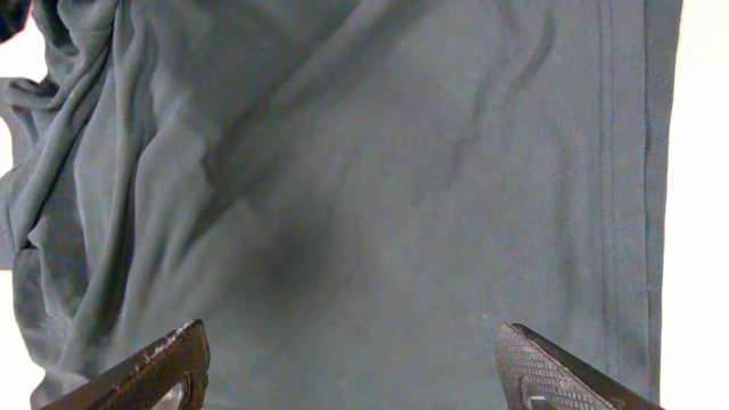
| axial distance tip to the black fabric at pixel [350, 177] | 17 centimeters |
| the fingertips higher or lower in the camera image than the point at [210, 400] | higher |
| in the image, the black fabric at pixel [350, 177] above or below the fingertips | above |
